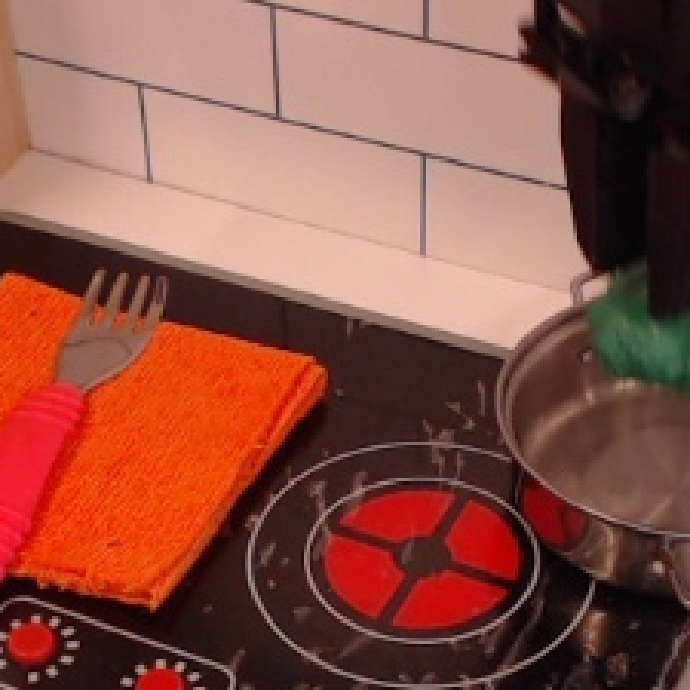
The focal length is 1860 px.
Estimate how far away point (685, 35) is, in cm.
38.6
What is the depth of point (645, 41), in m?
0.40
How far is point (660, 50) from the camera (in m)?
0.39
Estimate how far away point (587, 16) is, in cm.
41.2
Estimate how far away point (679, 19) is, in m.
0.38
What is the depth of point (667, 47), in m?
0.39
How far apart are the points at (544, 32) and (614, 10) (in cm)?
4.5
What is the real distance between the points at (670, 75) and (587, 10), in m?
0.03
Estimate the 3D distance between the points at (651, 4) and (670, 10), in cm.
0.6
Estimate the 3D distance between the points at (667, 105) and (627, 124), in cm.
1.3
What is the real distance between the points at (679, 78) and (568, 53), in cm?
5.0
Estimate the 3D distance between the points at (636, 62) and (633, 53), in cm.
0.3
